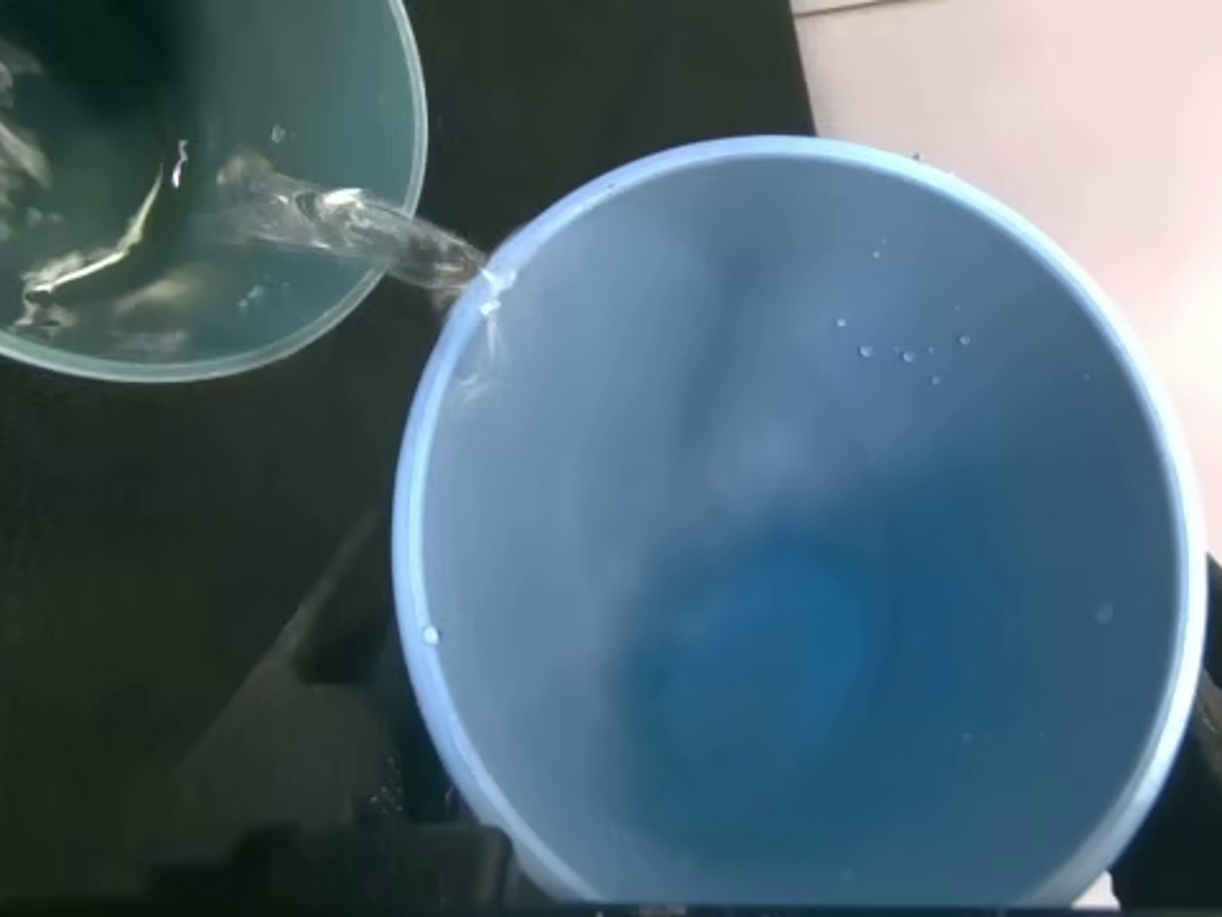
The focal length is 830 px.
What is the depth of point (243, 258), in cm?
14.8
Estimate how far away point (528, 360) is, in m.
0.088
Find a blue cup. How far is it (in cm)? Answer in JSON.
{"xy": [810, 533], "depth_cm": 12.5}
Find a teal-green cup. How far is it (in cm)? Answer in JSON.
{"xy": [146, 177], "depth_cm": 17.1}
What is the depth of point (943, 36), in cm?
33.8
